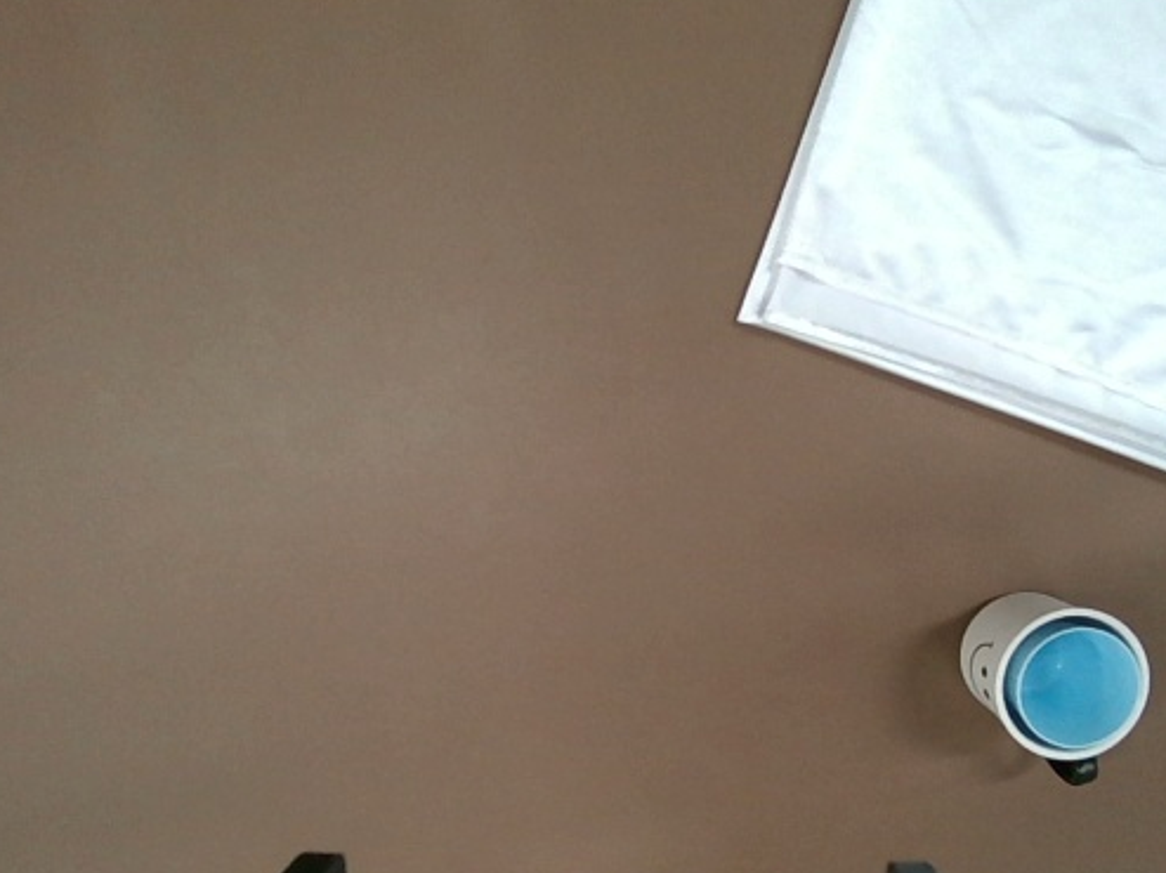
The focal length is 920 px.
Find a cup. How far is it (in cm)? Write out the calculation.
Position in the image: (1053, 666)
Edge pixels: (966, 631), (1139, 717)
Apparent span = √((1139 − 966)² + (717 − 631)²) = 193 px
Actual span ≈ 11.7 cm
Distance = focal length × actual span / apparent span = 920 × 11.7 / 193 = 55.8 cm
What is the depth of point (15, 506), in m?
0.624
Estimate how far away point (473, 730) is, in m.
0.646
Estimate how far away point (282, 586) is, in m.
0.632
